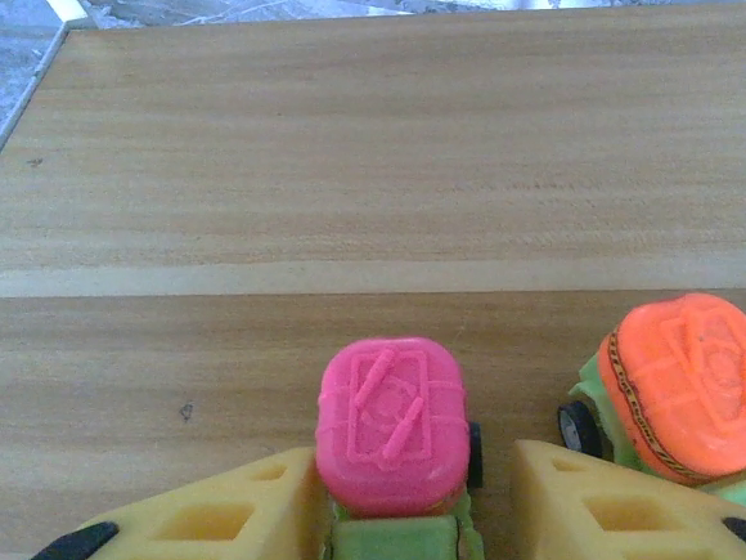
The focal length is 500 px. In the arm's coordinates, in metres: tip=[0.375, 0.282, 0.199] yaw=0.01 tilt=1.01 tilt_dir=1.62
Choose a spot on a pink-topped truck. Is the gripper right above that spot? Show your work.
Pink-topped truck: pixel (389, 439)
Going straight down, the gripper lands at: (418, 468)
Gap right in the picture ~ -0.003 m
Gap up in the picture ~ 0.000 m
Picture right, in the arm's axes = (cos(yaw), sin(yaw)) = (cos(0.01), sin(0.01)) = (1.000, 0.010)
Picture up, in the arm's axes = (-sin(yaw), cos(yaw)) = (-0.010, 1.000)
Move = gap right * picture right + gap up * picture up = -0.003 * (1.000, 0.010) + 0.000 * (-0.010, 1.000) = (-0.003, 0.000) m
Goal = tip + move = (0.375, 0.282) + (-0.003, 0.000) = (0.372, 0.282) m
Distance to move = sqrt((-0.003)**2 + 0.000**2) = 0.003 m
Lined up (within 0.02 m)? 0.003 < 0.02, so yes
